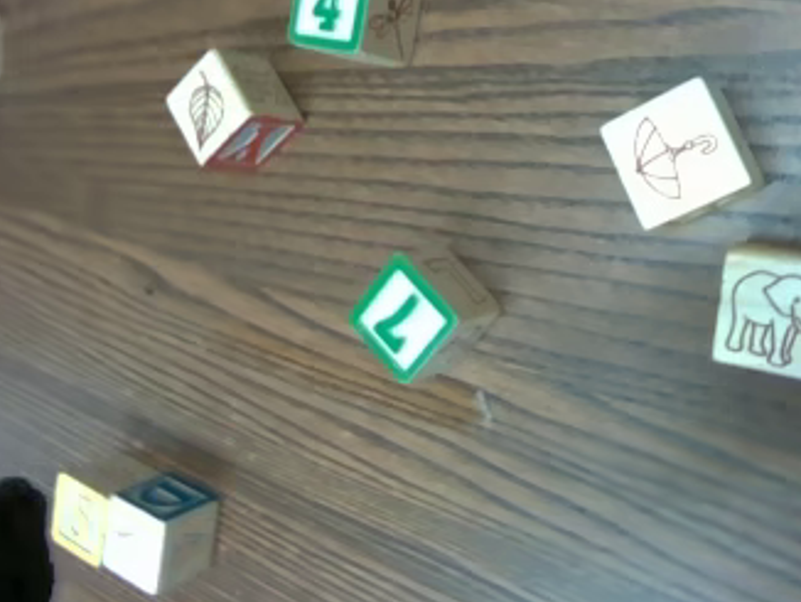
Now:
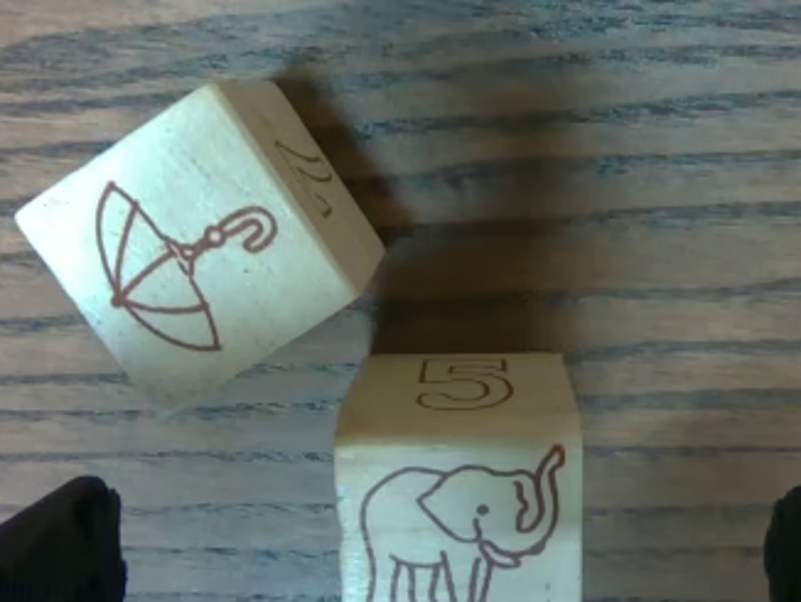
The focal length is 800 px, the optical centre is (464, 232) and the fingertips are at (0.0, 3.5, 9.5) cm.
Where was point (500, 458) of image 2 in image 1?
out of view
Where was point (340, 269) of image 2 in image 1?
[745, 168]
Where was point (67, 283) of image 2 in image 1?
[616, 161]
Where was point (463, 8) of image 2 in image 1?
out of view
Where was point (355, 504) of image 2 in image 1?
[730, 286]
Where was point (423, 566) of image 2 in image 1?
[760, 325]
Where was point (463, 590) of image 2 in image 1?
[779, 342]
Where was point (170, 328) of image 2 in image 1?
[659, 185]
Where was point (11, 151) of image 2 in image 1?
[580, 113]
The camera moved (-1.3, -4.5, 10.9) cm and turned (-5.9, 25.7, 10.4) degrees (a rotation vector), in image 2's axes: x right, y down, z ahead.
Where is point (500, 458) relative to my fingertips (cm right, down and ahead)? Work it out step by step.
Match in image 1: out of view, so can't triangulate
Depth: about 9.6 cm
Right of the camera = (x - centre x) * depth / focal length = (500 - 464) * 9.6 / 800 = 0.4 cm
Down from the camera = (y - centre y) * depth / focal length = (458 - 232) * 9.6 / 800 = 2.7 cm
Offset = (right, down, depth) - fingertips = (0.4, 2.7, 9.6) - (0.0, 3.5, 9.5) = (0.4, -0.8, 0.1) cm
Would closing now pinch that exact spot? yes
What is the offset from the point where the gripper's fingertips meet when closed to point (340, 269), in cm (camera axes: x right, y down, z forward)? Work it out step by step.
Match in image 1: (745, 168)
Lens distortion: small
Without the rotation = (745, 168) rotated by (5.9, -25.7, -10.4) degrees = (355, 72)
Disparity in y = 72 - 269 = -197 px
Pixels from centre = 72 - 232 = -160 px
Depth = (focal length * move down - pixels from centre * move ahead) / disparity = (800 * (-4.5) - (-160) * 10.9) / (-197) = (-3600 - (-1744)) / (-197) = -1856 / (-197) = 9.4 cm
Right of the camera = (x - centre x) * depth / focal length = (340 - 464) * 9.4 / 800 = -1.5 cm
Down from the camera = (y - centre y) * depth / focal length = (269 - 232) * 9.4 / 800 = 0.4 cm
Offset = (right, down, depth) - fingertips = (-1.5, 0.4, 9.4) - (0.0, 3.5, 9.5) = (-1.5, -3.1, -0.1) cm
Would closing now pinch that exact spot? no
